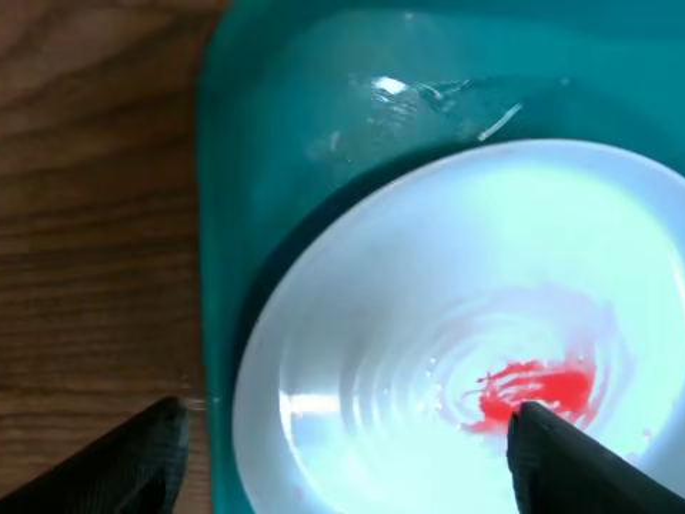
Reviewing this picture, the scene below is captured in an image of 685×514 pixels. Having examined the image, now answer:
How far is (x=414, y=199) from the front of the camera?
13.7cm

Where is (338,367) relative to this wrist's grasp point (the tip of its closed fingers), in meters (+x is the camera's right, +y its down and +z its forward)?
(-0.002, 0.005, 0.071)

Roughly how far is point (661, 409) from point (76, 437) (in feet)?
0.747

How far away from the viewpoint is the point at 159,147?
14.3cm

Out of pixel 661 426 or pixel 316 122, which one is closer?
pixel 316 122

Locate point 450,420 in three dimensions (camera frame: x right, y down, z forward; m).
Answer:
(0.042, 0.064, 0.179)

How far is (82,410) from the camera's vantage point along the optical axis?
0.168 m

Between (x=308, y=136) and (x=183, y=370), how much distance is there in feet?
0.308

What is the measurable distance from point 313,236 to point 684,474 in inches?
6.95

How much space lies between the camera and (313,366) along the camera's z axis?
0.163 m

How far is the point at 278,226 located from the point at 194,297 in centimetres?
3.9

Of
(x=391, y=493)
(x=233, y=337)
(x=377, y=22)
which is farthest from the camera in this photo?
(x=391, y=493)

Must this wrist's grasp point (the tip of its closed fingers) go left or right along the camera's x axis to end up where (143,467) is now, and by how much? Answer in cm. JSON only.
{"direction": "left", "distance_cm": 3.3}

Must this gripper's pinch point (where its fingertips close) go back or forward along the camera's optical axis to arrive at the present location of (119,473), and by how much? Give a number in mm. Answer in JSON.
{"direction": "back", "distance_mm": 27}

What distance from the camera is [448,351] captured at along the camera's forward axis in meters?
0.169

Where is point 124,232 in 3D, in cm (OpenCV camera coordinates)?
(-7.0, -0.8, 15.0)

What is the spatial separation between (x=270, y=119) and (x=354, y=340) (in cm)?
7.9

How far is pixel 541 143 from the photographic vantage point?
131mm

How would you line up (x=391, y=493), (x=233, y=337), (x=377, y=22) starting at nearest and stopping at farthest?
(x=377, y=22), (x=233, y=337), (x=391, y=493)

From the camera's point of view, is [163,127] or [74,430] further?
[74,430]

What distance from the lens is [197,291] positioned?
6.24 inches

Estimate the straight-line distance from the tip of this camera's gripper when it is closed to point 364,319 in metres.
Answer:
0.067

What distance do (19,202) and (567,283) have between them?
0.182 metres

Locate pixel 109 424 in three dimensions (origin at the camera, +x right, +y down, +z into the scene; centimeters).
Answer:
(-8.6, 6.2, 17.1)

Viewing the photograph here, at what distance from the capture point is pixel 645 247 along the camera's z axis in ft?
0.513

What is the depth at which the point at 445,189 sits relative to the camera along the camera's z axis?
137 millimetres

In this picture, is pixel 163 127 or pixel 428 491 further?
pixel 428 491
